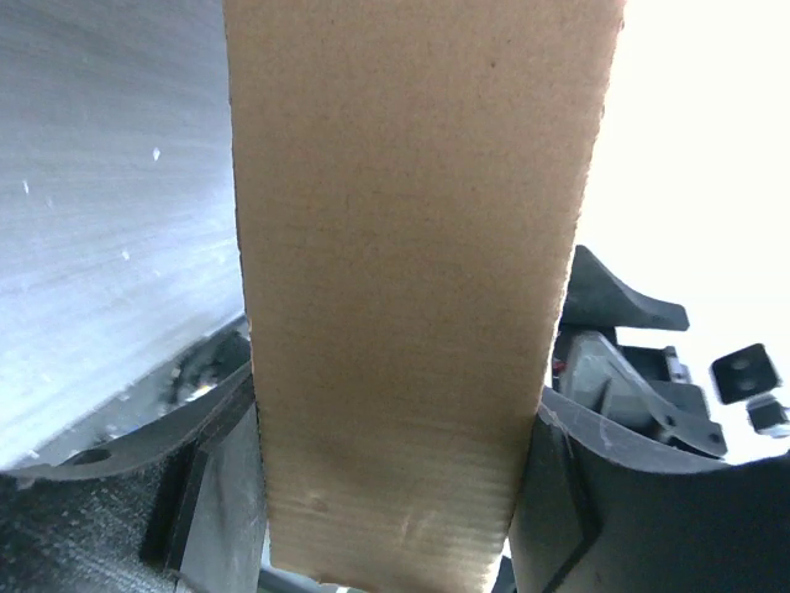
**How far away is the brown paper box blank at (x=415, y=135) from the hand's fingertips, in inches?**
3.4 inches

